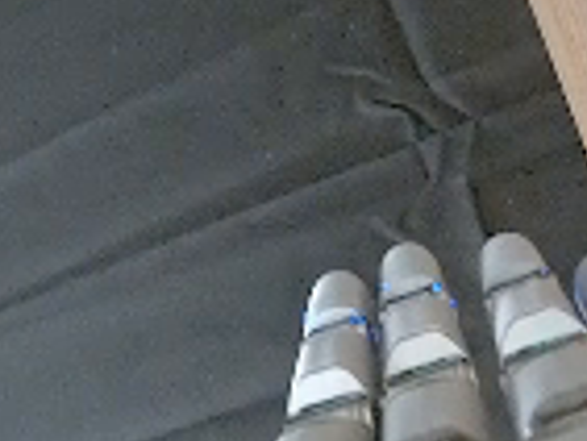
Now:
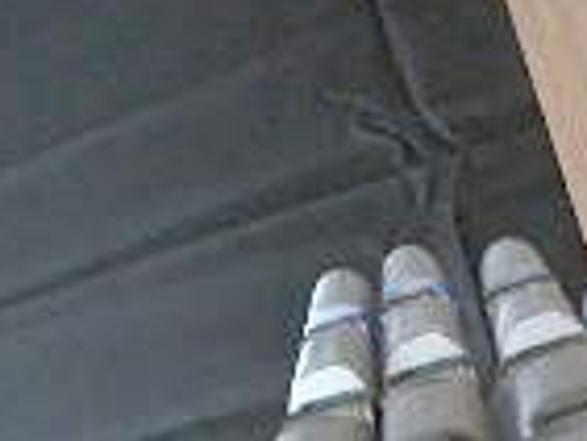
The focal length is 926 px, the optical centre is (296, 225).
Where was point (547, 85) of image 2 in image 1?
[561, 43]
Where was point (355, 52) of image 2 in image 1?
[358, 22]
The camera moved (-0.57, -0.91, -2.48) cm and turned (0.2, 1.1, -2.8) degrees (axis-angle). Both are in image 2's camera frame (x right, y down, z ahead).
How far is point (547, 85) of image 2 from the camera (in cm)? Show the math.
In image 1: (561, 43)
Lens distortion: small, but non-square pixels can throw off triangulation
Depth by eye ≈ 54.4 cm
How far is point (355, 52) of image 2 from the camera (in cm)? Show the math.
In image 1: (358, 22)
Lens distortion: small, but non-square pixels can throw off triangulation
Depth by eye ≈ 60.7 cm
